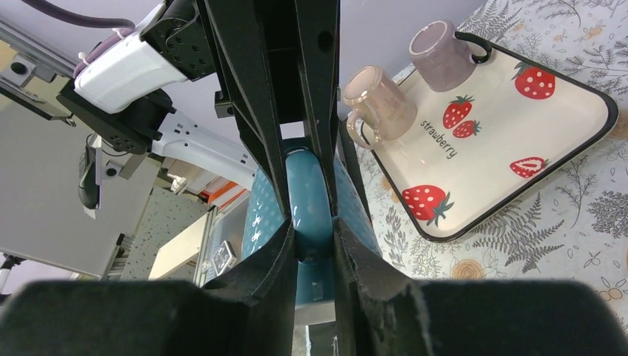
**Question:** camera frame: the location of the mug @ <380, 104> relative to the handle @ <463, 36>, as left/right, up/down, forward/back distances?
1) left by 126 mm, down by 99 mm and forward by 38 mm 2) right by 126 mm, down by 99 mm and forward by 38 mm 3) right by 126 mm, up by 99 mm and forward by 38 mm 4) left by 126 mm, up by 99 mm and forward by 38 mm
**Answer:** 1

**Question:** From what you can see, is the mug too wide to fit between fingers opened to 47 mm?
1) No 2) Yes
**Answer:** 2

